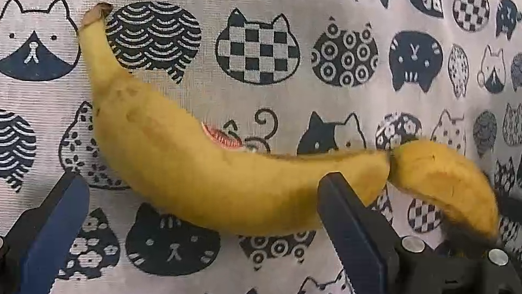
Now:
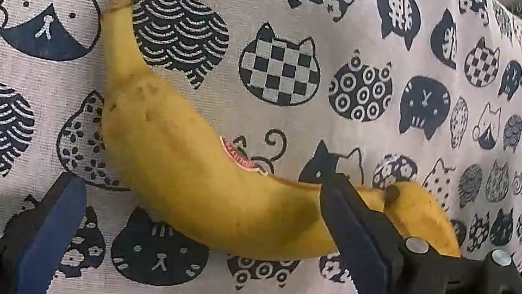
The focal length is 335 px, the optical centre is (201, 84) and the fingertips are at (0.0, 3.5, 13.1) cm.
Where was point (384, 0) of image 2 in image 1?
out of view
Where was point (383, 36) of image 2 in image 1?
out of view
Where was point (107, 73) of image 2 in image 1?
[91, 84]
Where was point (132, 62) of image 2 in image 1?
[109, 70]
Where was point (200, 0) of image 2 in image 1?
[168, 1]
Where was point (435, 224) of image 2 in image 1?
[452, 177]
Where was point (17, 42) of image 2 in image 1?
[9, 70]
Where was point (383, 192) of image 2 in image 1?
[388, 153]
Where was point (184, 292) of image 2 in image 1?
[203, 279]
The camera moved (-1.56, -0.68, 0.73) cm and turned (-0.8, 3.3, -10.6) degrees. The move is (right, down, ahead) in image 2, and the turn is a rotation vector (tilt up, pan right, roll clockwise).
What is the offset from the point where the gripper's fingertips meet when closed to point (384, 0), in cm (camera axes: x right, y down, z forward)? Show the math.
In image 1: out of view, so can't triangulate
Depth by eye ≈ 15.0 cm
Right of the camera ≈ 9.4 cm
Down from the camera ≈ -4.3 cm
From the fingertips = (right, down, depth) - fingertips = (9.4, -4.3, 15.0) - (0.0, 3.5, 13.1) = (9.4, -7.8, 1.9) cm
Between the fingers? no
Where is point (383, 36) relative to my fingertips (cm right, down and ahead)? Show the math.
In image 1: out of view, so can't triangulate
Depth by eye ≈ 15.2 cm
Right of the camera ≈ 9.4 cm
Down from the camera ≈ -2.5 cm
From the fingertips = (right, down, depth) - fingertips = (9.4, -2.5, 15.2) - (0.0, 3.5, 13.1) = (9.4, -6.0, 2.1) cm
Between the fingers? no
